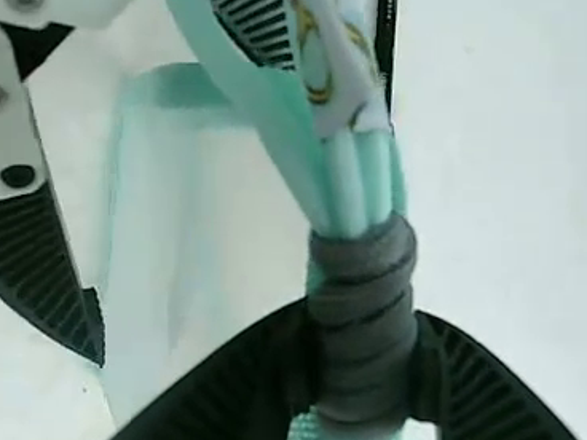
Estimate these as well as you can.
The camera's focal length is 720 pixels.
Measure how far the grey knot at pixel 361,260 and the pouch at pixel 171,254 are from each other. 0.179 metres
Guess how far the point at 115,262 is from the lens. 0.280 metres
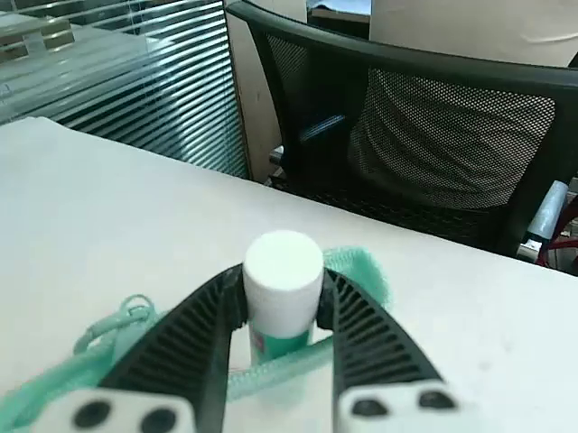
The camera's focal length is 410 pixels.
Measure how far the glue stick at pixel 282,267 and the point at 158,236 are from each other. 0.371 metres
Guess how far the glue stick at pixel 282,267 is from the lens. 0.122 metres
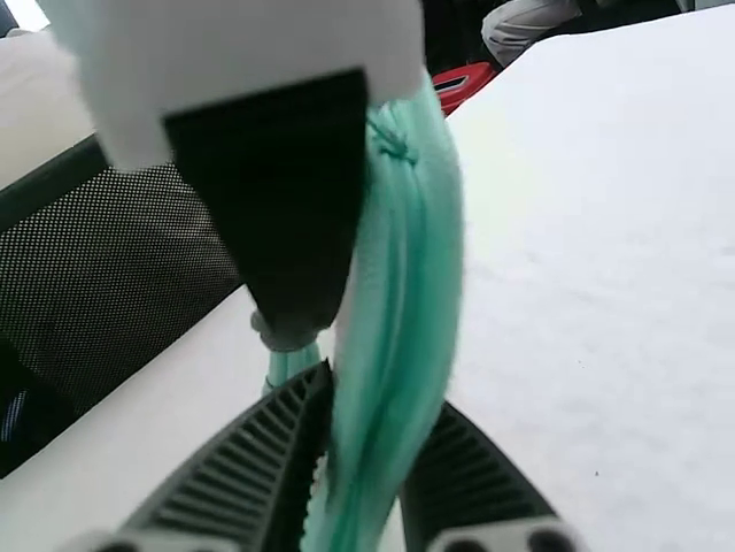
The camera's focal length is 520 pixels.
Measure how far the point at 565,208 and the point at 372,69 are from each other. 0.336 metres
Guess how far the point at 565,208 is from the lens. 0.377 metres
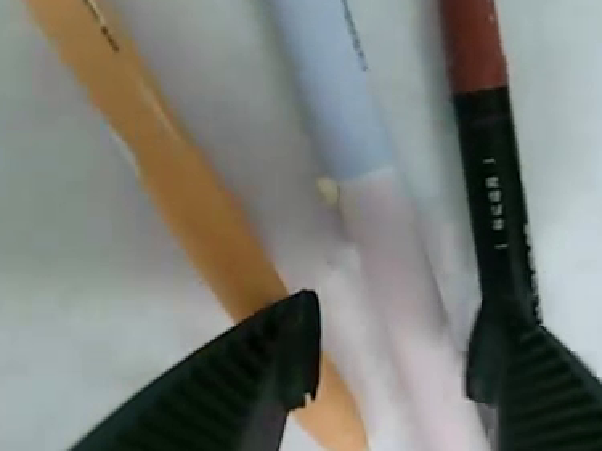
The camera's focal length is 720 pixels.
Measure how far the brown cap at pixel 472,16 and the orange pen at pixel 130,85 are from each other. 0.058 metres
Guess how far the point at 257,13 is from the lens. 0.125 metres
